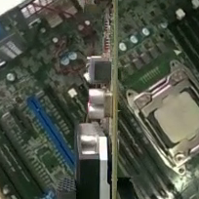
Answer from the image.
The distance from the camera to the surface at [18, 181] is three hundred ninety-one millimetres.
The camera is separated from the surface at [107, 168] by one hundred forty-five millimetres.
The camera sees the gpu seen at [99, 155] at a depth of one hundred forty millimetres.
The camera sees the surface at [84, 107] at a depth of three hundred ninety-five millimetres.
